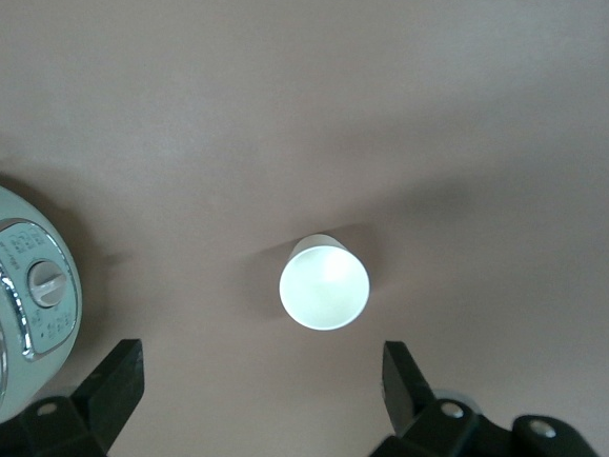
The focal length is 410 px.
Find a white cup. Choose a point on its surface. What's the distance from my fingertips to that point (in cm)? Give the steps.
Where the fingertips would meet: at (262, 363), depth ≈ 16.4 cm
White cup: at (323, 278), depth ≈ 35.4 cm
Ahead = object depth - fingertip depth = 35.4 - 16.4 = 19.0 cm
Right of the fingertips ≈ 4.1 cm
Down from the fingertips ≈ -0.2 cm
Distance = sqrt(ahead^2 + right^2 + down^2) = sqrt(19.0^2 + 4.1^2 + (-0.2)^2) = 19.4 cm
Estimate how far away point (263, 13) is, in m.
0.39
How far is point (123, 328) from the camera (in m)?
0.45
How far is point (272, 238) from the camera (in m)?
0.43
